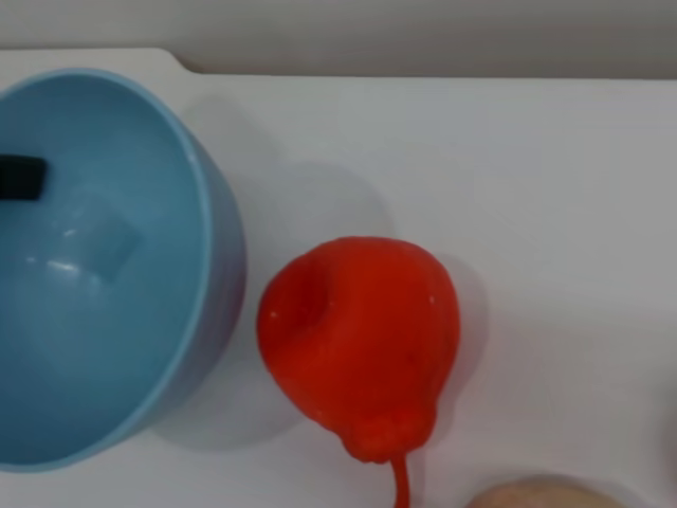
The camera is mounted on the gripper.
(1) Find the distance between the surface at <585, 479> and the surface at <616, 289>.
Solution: 0.081 meters.
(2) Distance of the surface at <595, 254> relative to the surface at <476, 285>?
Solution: 0.053 meters.
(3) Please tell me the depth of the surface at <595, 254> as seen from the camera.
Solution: 0.287 meters.
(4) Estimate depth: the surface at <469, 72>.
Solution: 0.386 meters.
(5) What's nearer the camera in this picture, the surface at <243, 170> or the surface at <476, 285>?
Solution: The surface at <476, 285>.
